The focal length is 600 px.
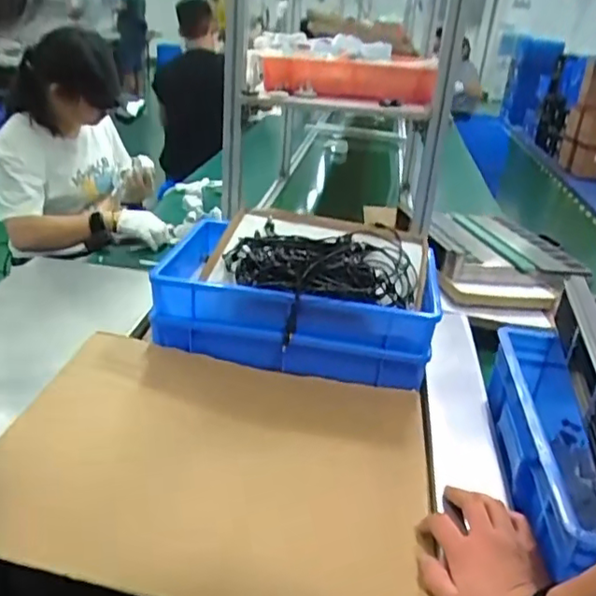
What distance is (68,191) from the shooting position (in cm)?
156.8

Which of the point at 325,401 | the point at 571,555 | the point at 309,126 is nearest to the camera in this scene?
the point at 571,555

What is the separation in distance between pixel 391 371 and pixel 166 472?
0.354m

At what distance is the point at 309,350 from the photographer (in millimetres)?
882

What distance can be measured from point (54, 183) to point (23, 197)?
0.408 feet

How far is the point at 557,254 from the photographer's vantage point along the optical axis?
1.500 m

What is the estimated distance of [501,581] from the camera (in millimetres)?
574

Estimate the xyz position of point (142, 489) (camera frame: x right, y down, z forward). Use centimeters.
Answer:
(-18.6, 23.0, 72.1)

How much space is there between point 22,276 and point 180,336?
0.359 metres

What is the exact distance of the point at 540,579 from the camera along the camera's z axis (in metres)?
0.575

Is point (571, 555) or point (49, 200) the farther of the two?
point (49, 200)

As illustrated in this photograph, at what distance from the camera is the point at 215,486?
749 mm

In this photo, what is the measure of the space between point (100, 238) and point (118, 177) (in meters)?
0.345

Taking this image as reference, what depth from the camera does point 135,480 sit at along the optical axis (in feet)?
2.384

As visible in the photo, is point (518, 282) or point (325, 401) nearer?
point (325, 401)

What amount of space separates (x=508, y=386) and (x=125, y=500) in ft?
1.702

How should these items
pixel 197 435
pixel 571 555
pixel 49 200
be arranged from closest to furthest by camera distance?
pixel 571 555
pixel 197 435
pixel 49 200

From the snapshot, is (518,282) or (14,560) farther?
(518,282)

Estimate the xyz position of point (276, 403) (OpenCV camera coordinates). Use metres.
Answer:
(-0.033, 0.156, 0.893)

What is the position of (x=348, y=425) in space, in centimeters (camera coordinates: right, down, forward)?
(7.3, 18.2, 86.0)

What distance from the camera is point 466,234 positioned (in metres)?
1.830

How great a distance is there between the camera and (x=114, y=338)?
2.977 feet

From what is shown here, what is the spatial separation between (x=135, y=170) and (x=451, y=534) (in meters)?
1.370
